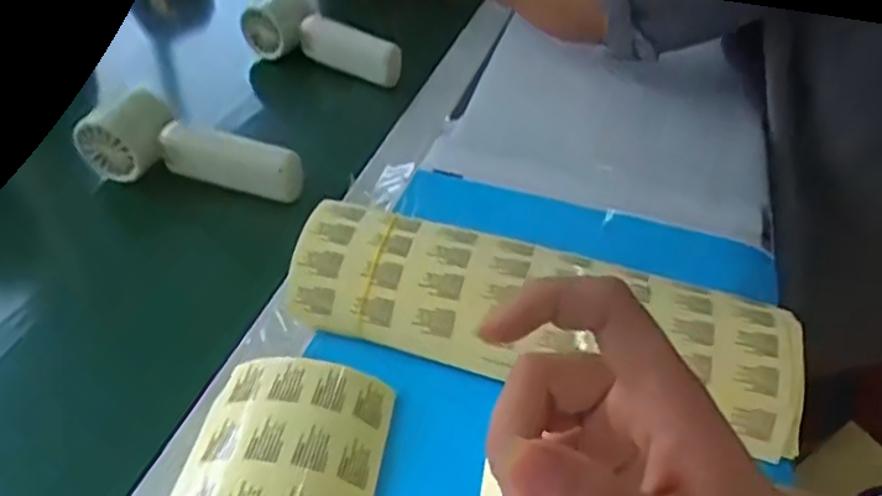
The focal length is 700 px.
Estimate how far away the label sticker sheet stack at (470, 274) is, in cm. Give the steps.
Edge pixels: (295, 244), (801, 392)
Real size ≈ 32.1 cm
Apparent size = sqrt((801 - 295)^2 + (392 - 244)^2) = 527 px
Depth = focal length * real size / apparent size = 700 * 32.1 / 527 = 42.6 cm
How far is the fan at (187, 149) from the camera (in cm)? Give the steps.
Edge pixels: (72, 134), (302, 164)
Real size ≈ 17.7 cm
Apparent size = sqrt((302 - 72)^2 + (164 - 134)^2) = 232 px
Depth = focal length * real size / apparent size = 700 * 17.7 / 232 = 53.4 cm
